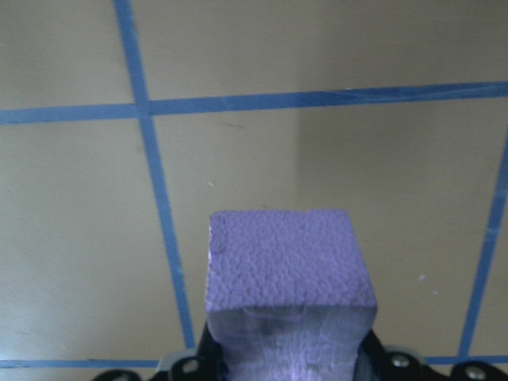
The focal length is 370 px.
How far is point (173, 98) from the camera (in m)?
0.232
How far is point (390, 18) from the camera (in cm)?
20.7
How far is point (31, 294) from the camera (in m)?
0.309
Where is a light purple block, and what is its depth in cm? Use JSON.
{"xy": [290, 305], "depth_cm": 11.1}
